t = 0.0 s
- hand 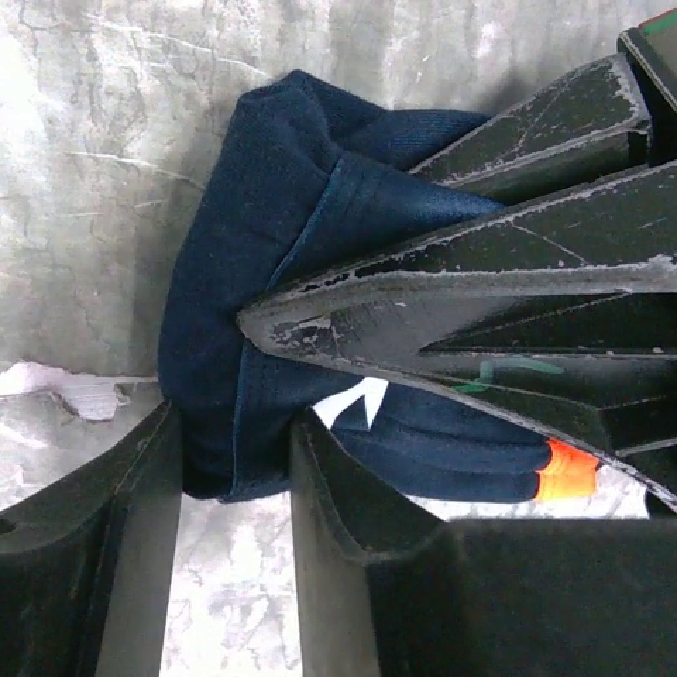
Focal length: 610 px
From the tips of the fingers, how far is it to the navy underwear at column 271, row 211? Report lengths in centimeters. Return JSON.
{"estimate_cm": 5.9}
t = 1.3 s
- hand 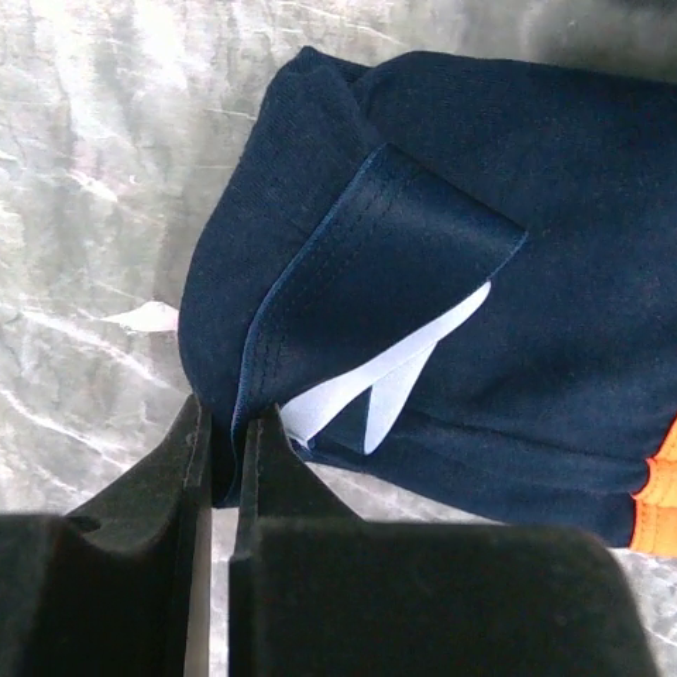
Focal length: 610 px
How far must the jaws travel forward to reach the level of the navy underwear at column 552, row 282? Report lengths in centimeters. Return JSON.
{"estimate_cm": 1.5}
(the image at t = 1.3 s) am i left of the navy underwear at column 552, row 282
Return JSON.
{"estimate": true}
